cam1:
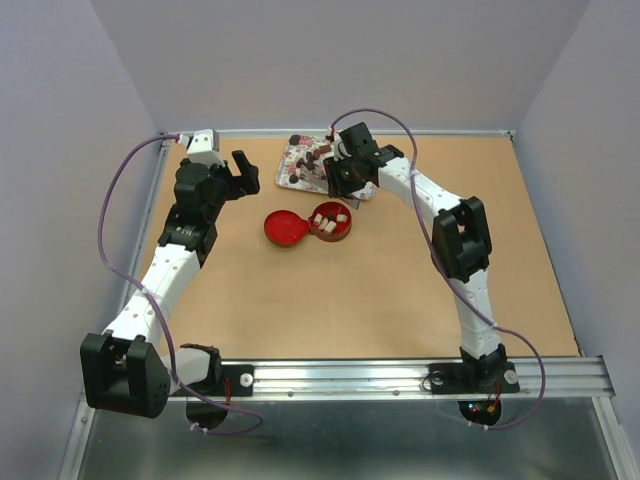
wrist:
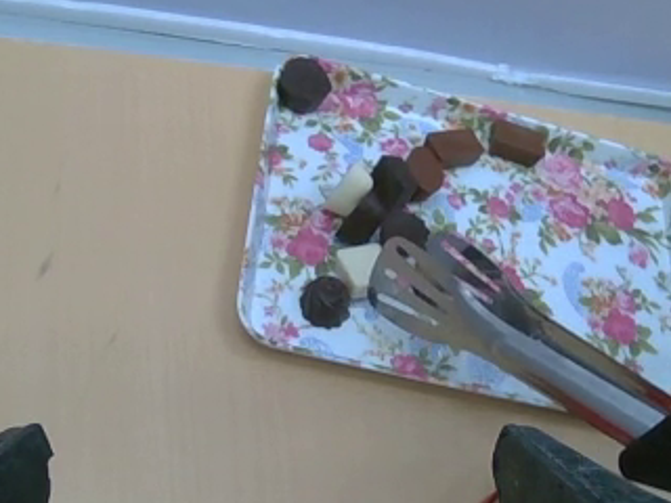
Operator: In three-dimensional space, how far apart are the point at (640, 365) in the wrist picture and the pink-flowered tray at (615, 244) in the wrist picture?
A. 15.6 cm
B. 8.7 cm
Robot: B
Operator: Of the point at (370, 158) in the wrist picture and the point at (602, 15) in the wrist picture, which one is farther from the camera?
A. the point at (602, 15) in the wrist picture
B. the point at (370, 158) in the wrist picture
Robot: A
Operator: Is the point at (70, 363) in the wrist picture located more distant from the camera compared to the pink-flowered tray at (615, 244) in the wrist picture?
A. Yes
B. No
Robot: B
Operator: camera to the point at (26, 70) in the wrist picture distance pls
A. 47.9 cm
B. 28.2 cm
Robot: A
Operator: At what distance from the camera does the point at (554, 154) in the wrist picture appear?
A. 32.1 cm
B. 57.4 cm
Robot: B
